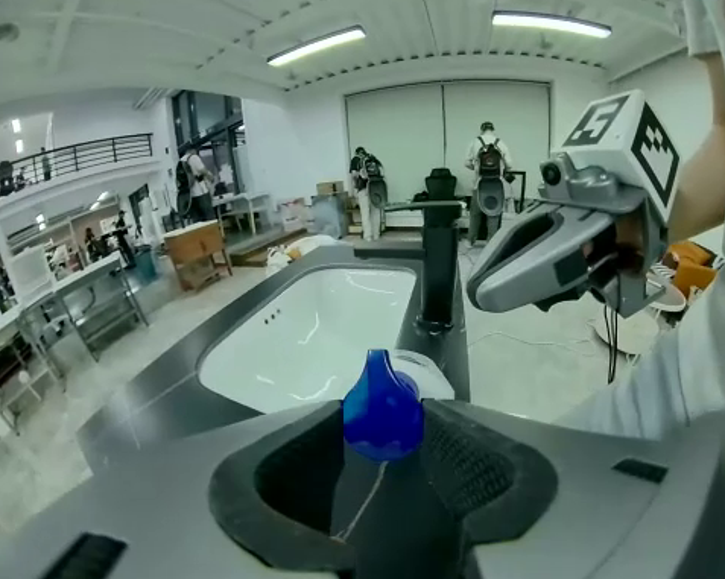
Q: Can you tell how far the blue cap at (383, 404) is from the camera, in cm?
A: 9.3 centimeters.
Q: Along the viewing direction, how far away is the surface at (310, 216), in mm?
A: 4334 millimeters.
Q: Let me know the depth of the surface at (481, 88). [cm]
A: 287.9 centimeters.
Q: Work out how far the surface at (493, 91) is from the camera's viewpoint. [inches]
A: 111.4 inches.
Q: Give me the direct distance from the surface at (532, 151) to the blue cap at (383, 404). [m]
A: 4.790 meters.
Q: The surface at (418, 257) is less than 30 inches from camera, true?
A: Yes.
